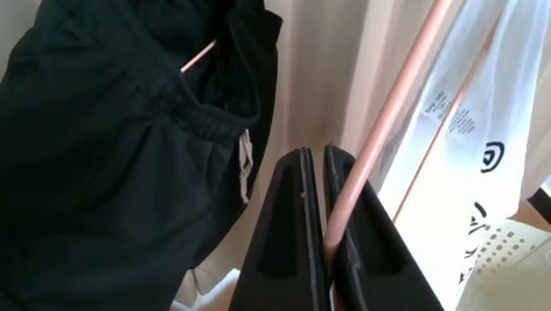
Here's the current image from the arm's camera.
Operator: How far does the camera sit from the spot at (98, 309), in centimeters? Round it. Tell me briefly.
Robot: About 36 cm from the camera.
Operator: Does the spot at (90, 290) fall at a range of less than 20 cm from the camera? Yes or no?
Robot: No
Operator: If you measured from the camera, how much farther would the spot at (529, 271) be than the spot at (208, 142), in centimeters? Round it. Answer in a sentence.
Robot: The spot at (529, 271) sits 66 cm further back.
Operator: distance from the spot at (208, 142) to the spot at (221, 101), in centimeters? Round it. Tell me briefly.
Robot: Estimated: 8 cm.
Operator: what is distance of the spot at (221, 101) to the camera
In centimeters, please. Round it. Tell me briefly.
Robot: Approximately 45 cm.
